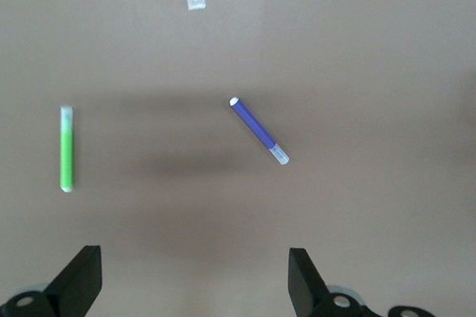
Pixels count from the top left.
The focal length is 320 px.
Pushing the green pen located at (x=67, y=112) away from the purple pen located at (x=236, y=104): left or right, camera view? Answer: left
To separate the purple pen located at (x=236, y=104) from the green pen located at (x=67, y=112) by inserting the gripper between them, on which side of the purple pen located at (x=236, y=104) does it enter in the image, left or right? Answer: left
